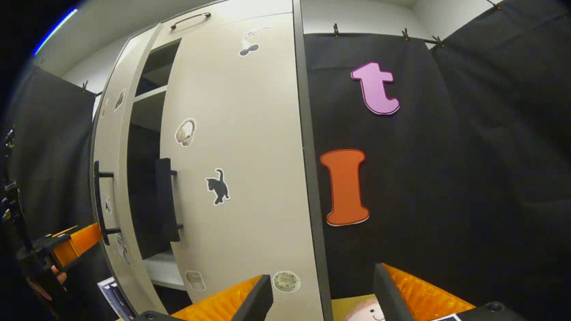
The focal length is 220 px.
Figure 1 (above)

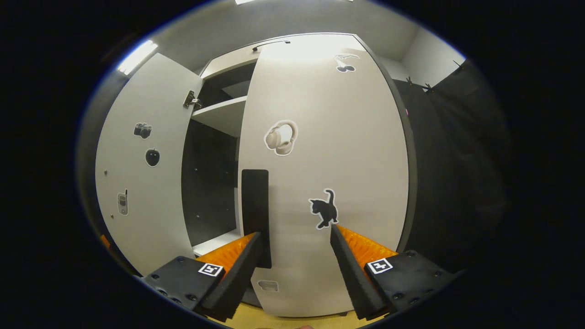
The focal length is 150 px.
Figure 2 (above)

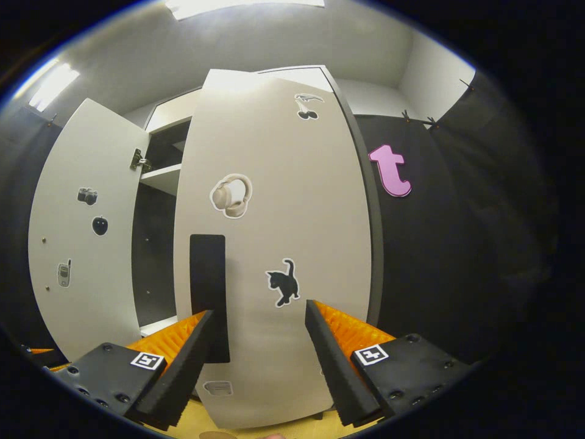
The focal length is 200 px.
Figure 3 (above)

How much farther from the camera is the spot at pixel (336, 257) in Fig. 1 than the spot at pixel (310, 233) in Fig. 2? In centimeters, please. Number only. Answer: 55.6
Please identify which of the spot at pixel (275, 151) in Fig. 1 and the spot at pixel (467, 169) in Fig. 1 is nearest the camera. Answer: spot at pixel (275, 151) in Fig. 1
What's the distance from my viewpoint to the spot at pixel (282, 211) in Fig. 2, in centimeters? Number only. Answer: 17.7
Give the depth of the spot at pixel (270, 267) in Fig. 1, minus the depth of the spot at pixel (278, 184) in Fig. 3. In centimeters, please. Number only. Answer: 6.2
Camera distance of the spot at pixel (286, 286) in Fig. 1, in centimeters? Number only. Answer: 29.5
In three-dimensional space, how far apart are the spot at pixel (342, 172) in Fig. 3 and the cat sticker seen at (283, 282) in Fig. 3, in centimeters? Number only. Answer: 18.0
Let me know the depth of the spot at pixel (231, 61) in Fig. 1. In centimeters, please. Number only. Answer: 35.0
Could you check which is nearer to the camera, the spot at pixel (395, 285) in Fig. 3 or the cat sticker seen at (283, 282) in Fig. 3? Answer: cat sticker seen at (283, 282) in Fig. 3
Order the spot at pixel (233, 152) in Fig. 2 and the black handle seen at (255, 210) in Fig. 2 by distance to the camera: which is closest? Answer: black handle seen at (255, 210) in Fig. 2
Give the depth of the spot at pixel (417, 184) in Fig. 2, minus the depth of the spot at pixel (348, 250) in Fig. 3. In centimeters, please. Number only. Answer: -8.1
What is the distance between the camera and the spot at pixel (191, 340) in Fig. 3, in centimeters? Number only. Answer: 8.2
